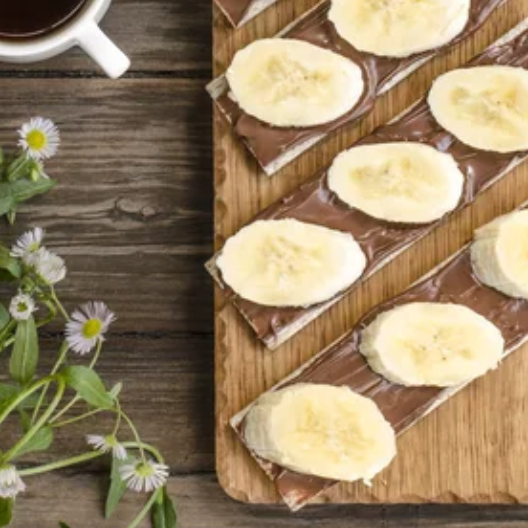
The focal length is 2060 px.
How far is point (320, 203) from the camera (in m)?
0.76
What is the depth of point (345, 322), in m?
0.76
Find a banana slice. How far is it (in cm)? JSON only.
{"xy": [320, 431], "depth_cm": 73.8}
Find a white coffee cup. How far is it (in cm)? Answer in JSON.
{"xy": [58, 37], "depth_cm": 73.1}
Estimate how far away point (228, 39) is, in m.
0.77
